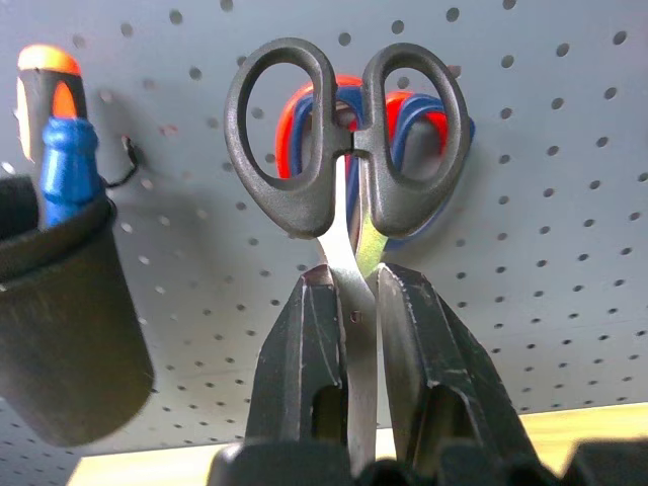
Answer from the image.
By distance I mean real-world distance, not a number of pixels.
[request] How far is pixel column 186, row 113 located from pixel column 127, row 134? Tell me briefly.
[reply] That's roughly 3.4 centimeters.
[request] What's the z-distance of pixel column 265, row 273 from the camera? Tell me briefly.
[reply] It's 24.7 centimeters away.
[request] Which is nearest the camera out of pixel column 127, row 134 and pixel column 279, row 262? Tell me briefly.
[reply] Pixel column 127, row 134 is closest.
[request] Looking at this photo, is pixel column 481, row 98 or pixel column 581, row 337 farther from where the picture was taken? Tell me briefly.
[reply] Pixel column 581, row 337 is further.
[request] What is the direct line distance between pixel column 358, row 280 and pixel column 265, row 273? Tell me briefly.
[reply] It comes to 15.6 centimeters.
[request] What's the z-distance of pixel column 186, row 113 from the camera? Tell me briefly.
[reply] Approximately 19.6 centimeters.
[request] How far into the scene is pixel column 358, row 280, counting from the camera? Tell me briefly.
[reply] Roughly 9.8 centimeters.
